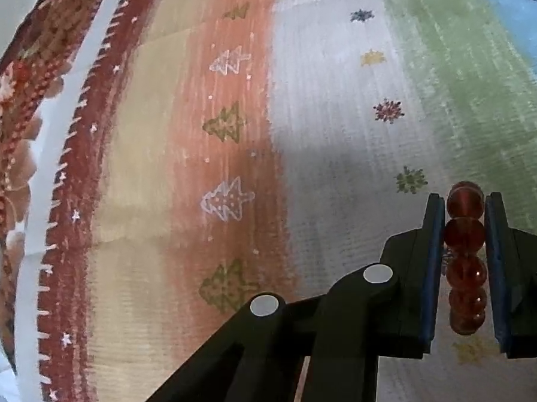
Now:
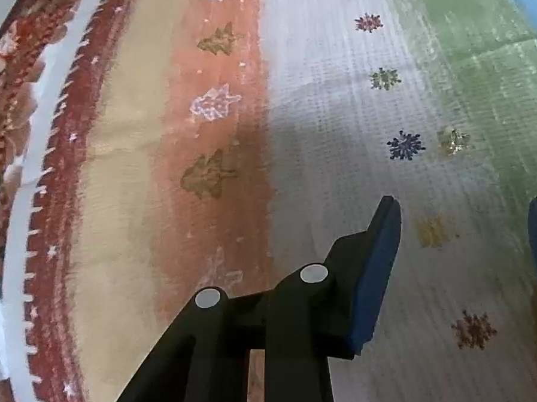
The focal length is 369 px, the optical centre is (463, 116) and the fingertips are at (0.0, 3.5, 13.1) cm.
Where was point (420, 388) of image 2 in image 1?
out of view
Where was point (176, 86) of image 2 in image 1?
[182, 174]
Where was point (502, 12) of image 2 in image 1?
[529, 95]
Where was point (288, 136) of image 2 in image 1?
[312, 244]
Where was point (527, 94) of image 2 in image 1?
out of view
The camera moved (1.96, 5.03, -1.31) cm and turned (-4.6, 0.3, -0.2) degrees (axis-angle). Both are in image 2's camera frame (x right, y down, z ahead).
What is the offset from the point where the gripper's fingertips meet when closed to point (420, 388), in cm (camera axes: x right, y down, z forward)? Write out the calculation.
In image 1: out of view, so can't triangulate
Depth ~ 14.6 cm
Right of the camera ~ -2.1 cm
Down from the camera ~ 13.6 cm
From the fingertips = (right, down, depth) - fingertips = (-2.1, 13.6, 14.6) - (0.0, 3.5, 13.1) = (-2.1, 10.1, 1.5) cm
Between the fingers? no
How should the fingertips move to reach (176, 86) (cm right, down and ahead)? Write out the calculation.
In image 1: (182, 174)
Lens distortion: too large to triangulate
Depth ~ 22.9 cm
Right of the camera ~ -23.1 cm
Down from the camera ~ -2.4 cm
From the fingertips = (right, down, depth) - fingertips = (-23.1, -2.4, 22.9) - (0.0, 3.5, 13.1) = (-23.1, -5.9, 9.8) cm
Between the fingers? no
